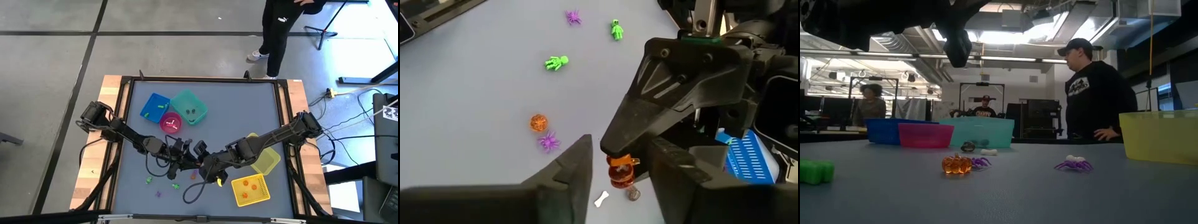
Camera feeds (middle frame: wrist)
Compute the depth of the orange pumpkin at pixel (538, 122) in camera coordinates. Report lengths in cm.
27.0
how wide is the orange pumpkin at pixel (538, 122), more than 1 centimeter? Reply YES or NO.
YES
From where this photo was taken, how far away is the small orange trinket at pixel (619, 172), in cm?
9.4
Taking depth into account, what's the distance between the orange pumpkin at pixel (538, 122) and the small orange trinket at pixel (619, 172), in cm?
19.9
